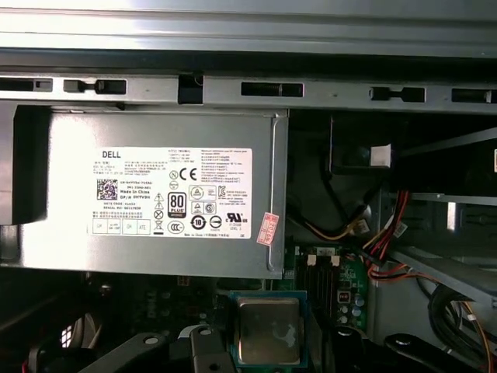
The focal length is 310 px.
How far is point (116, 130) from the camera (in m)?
0.15
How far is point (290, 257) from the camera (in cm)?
28.7
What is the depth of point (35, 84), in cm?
13.8
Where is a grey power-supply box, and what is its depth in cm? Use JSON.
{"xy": [172, 192], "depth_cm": 14.6}
